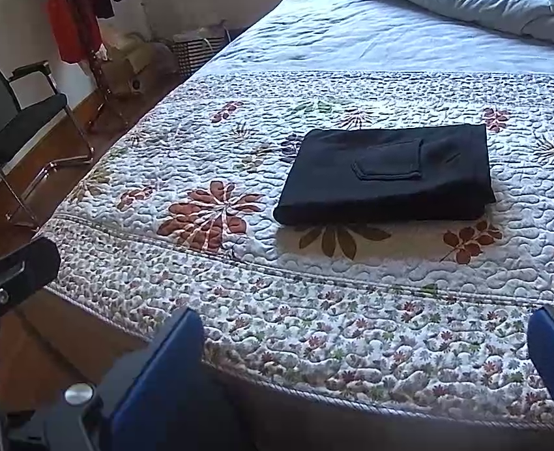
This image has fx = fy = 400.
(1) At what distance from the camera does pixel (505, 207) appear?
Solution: approx. 507 millimetres
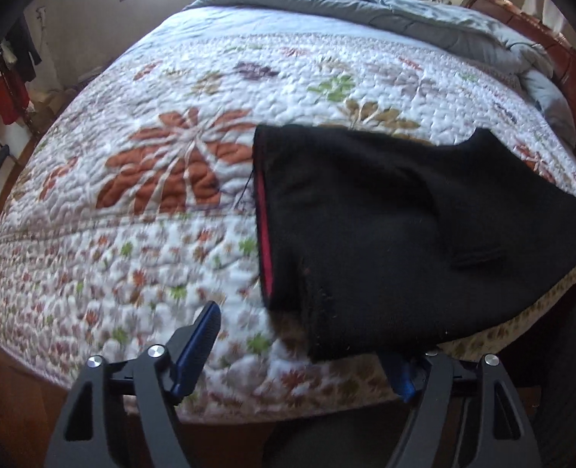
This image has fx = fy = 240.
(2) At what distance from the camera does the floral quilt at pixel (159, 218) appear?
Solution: approx. 175 millimetres
